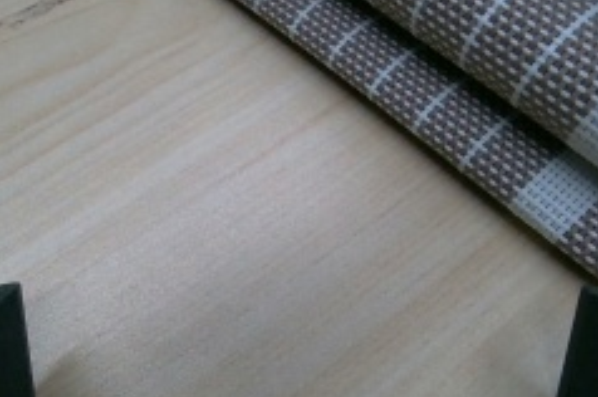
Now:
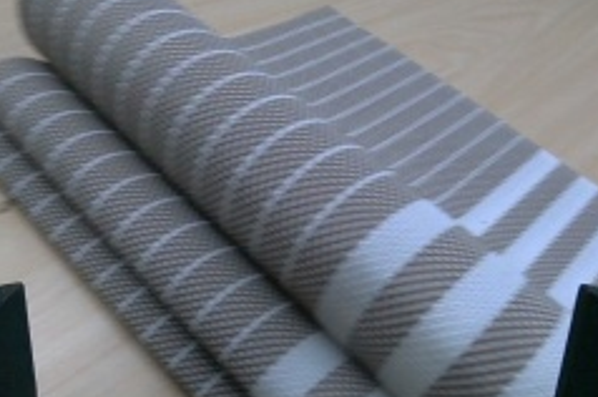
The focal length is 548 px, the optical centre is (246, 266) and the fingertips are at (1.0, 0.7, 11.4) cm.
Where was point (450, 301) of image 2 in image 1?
out of view
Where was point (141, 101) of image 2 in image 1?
out of view
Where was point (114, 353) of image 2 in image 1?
[327, 117]
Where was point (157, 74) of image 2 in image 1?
out of view
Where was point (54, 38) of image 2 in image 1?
out of view
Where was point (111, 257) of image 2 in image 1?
out of view
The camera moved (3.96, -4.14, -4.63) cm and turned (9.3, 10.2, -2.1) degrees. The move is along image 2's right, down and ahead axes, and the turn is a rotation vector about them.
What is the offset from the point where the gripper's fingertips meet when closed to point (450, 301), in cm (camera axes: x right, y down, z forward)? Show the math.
Same point in image 1: out of view, so can't triangulate
Depth ~ 13.4 cm
Right of the camera = (x - centre x) * depth / focal length = (450 - 246) * 13.4 / 548 = 5.0 cm
Down from the camera = (y - centre y) * depth / focal length = (301 - 266) * 13.4 / 548 = 0.9 cm
Offset = (right, down, depth) - fingertips = (5.0, 0.9, 13.4) - (1.0, 0.7, 11.4) = (4.0, 0.2, 2.0) cm
Is that point where the fingertips would close? no
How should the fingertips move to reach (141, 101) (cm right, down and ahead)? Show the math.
Same point in image 1: out of view, so can't triangulate
Depth ~ 17.7 cm
Right of the camera = (x - centre x) * depth / focal length = (141 - 246) * 17.7 / 548 = -3.4 cm
Down from the camera = (y - centre y) * depth / focal length = (101 - 266) * 17.7 / 548 = -5.3 cm
Offset = (right, down, depth) - fingertips = (-3.4, -5.3, 17.7) - (1.0, 0.7, 11.4) = (-4.4, -6.0, 6.3) cm
Is that point where the fingertips would close? no
